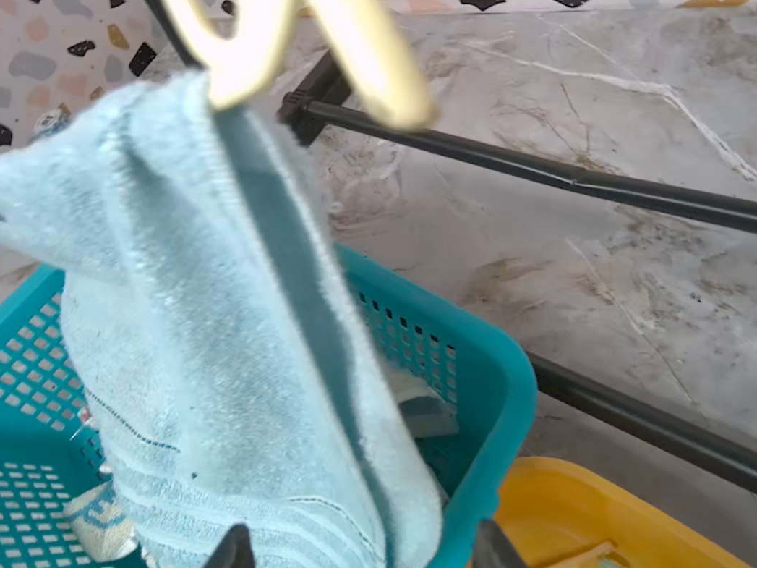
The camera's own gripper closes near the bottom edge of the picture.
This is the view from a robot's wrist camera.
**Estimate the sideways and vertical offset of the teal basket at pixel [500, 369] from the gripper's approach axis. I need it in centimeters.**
right by 6.3, down by 5.2

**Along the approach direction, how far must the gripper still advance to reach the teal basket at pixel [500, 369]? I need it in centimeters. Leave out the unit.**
12.2

